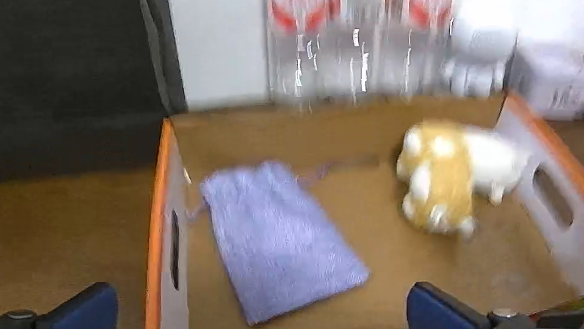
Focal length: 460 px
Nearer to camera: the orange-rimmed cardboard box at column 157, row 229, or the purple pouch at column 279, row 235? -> orange-rimmed cardboard box
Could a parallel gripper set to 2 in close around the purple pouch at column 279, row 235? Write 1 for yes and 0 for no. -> 0
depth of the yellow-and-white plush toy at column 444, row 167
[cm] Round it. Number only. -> 35
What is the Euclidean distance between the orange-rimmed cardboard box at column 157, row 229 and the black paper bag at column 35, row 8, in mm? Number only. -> 221
